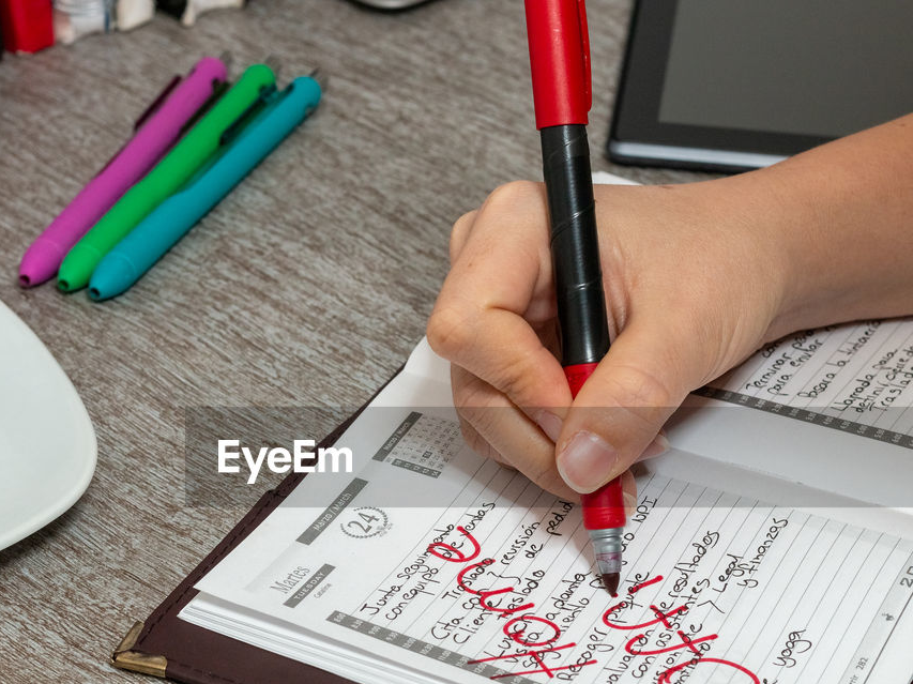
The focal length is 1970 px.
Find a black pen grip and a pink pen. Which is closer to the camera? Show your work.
Black pen grip: pixel (575, 244), depth ≈ 43.8 cm
Pink pen: pixel (124, 167), depth ≈ 54.9 cm
Comparison: 43.8 < 54.9
Closer: black pen grip
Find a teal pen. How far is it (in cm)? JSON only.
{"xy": [204, 188], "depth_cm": 54.8}
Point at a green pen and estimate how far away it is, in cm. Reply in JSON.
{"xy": [162, 179], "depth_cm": 54.5}
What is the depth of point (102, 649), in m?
0.43
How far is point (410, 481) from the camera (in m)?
0.46
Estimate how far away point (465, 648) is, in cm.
41.9
